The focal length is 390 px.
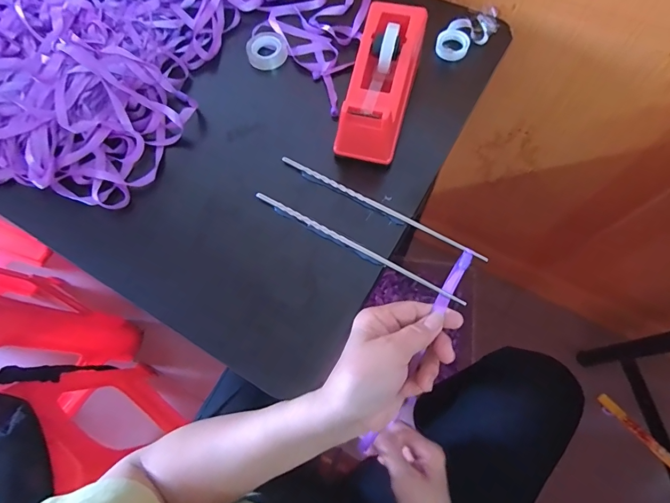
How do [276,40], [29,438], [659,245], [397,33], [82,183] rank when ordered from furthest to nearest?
1. [659,245]
2. [29,438]
3. [276,40]
4. [82,183]
5. [397,33]

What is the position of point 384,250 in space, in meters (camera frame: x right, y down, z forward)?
(0.046, -0.001, 0.369)

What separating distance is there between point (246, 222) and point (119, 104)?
20.8 cm

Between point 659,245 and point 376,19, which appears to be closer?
point 376,19

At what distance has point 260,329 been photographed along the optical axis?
344 mm

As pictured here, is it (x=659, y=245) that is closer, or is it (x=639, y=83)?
(x=639, y=83)

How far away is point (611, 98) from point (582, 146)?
10.1cm

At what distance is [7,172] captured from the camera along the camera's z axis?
0.408 metres

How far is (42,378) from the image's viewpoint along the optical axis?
2.252ft

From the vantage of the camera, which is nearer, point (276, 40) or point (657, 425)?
point (276, 40)

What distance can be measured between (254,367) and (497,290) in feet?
3.195

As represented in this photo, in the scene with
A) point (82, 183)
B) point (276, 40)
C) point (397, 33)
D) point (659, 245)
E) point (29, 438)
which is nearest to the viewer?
point (397, 33)

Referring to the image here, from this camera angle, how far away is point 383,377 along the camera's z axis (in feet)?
0.948

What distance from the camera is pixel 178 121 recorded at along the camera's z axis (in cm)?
41.4

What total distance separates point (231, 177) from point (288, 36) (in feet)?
0.650

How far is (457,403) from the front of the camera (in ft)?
1.974

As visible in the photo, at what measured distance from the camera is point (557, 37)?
499mm

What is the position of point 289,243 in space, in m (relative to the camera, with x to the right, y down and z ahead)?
(-0.045, -0.007, 0.374)

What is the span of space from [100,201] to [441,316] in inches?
14.12

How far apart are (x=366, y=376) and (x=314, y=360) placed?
62 mm

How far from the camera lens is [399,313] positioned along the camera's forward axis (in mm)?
329

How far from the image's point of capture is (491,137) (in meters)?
0.691

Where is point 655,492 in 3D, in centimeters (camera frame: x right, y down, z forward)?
(68.3, 51.5, 85.1)
